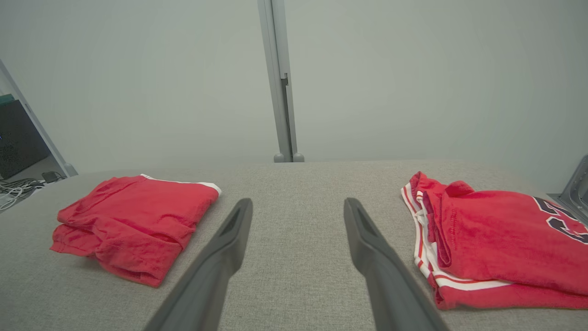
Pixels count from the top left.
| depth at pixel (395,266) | 70 mm. |
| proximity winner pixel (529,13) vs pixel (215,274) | Pixel (215,274). |
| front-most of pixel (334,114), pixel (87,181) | Pixel (87,181). |
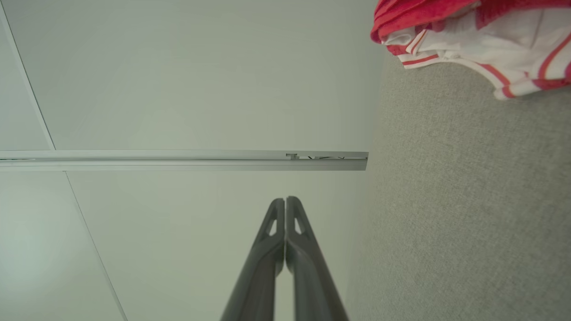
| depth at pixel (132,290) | 936 mm. |
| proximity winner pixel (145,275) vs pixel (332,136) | Pixel (332,136). |
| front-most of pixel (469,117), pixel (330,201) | Pixel (469,117). |
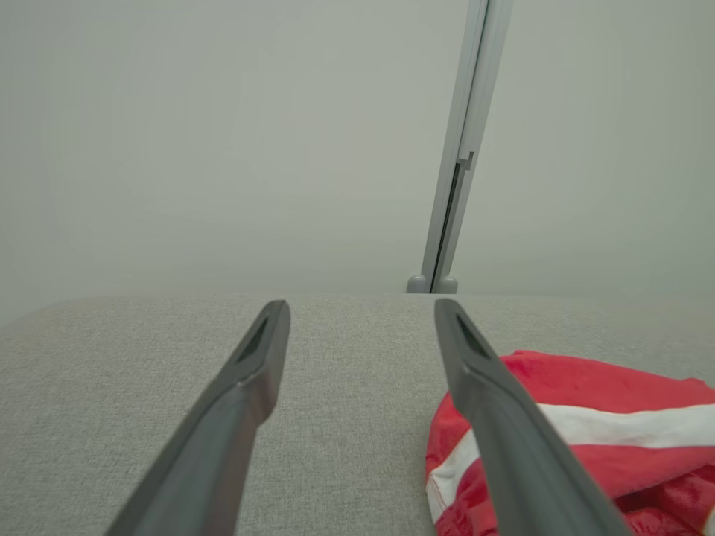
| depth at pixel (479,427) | 72 mm. |
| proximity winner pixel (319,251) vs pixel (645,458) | Pixel (645,458). |
